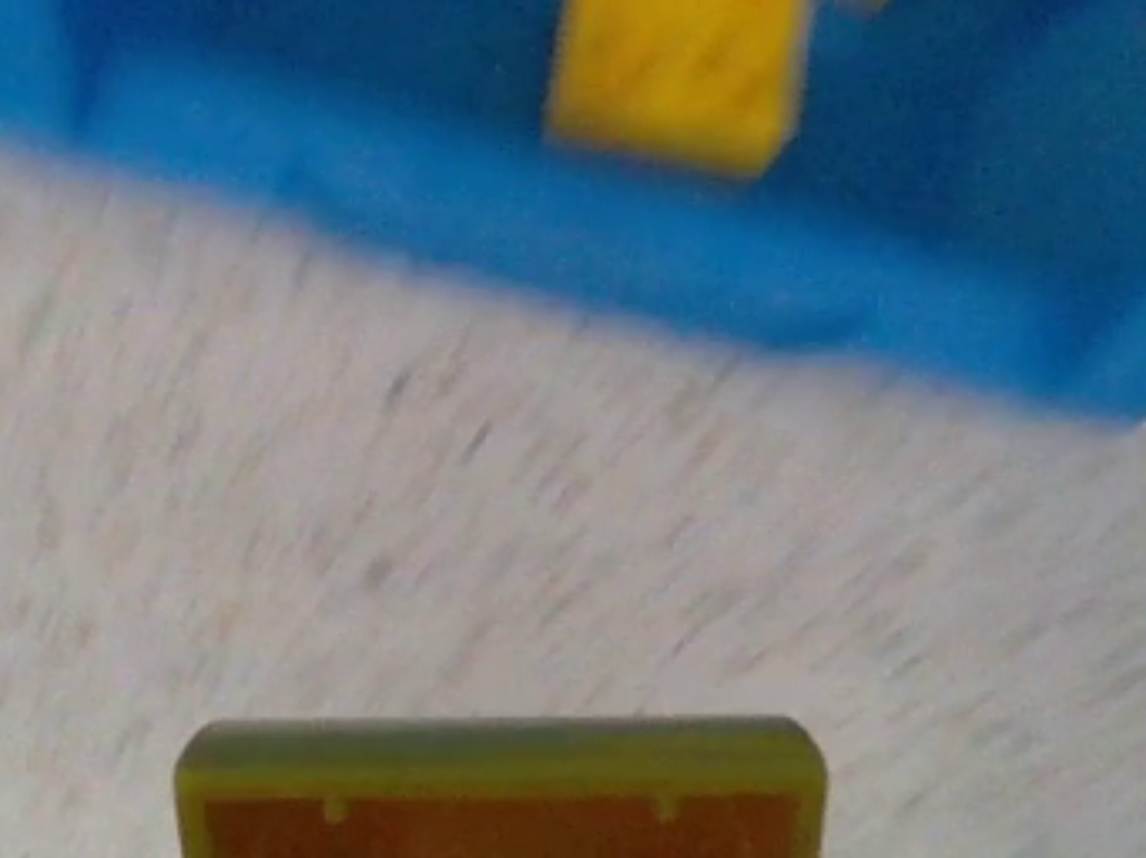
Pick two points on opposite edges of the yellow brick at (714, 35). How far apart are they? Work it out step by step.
True size ~ 3.3 cm
Opposite edges: (564, 12), (805, 49)
Size in pixels = sqrt((805 - 564)**2 + (49 - 12)**2) = 244 px
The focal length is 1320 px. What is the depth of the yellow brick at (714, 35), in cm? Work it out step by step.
Depth = focal length * true size / size in pixels = 1320 * 3.3 / 244 = 17.9 cm
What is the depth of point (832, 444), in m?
0.22
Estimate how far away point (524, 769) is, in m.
0.07
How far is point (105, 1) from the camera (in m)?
0.16
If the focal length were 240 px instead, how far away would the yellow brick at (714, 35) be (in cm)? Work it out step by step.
Depth = focal length * true size / size in pixels = 240 * 3.3 / 244 = 3.2 cm
